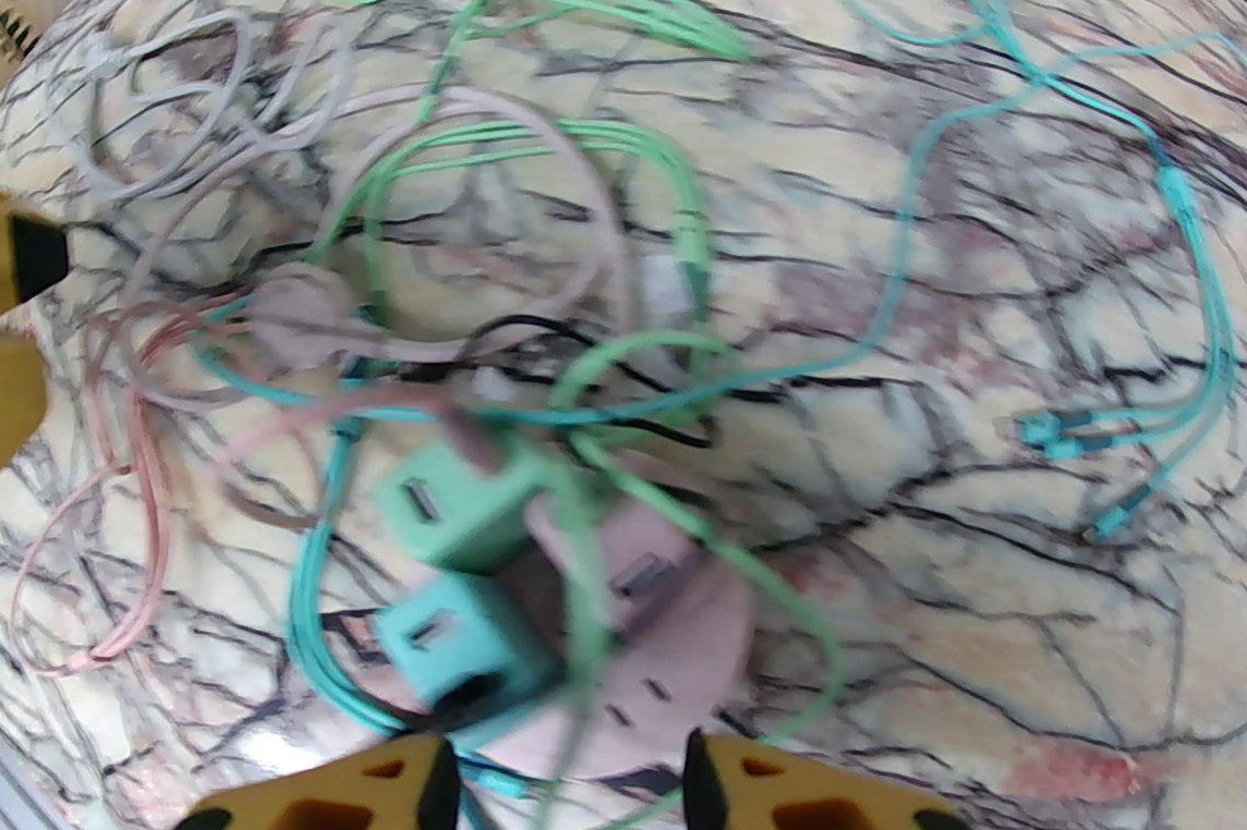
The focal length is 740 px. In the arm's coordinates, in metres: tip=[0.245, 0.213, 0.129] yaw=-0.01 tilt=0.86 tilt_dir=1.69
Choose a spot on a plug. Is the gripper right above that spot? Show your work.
Plug: pixel (450, 502)
Going straight down, the gripper lands at: (644, 665)
Offset right in the picture ≈ -0.041 m
Offset up in the picture ≈ 0.041 m
Picture right, in the arm's axes = (cos(yaw), sin(yaw)) = (cos(-0.01), sin(-0.01)) = (1.000, -0.010)
Picture up, in the arm's axes = (-sin(yaw), cos(yaw)) = (0.010, 1.000)
Move = offset right * picture right + offset up * picture up = -0.041 * (1.000, -0.010) + 0.041 * (0.010, 1.000) = (-0.041, 0.041) m
New position = tip + move = (0.245, 0.213) + (-0.041, 0.041) = (0.204, 0.254) m
Length of the move = sqrt((-0.041)^2 + 0.041^2) = 0.058 m
Lined up (within 0.02 m)? 0.058 >= 0.02, so no
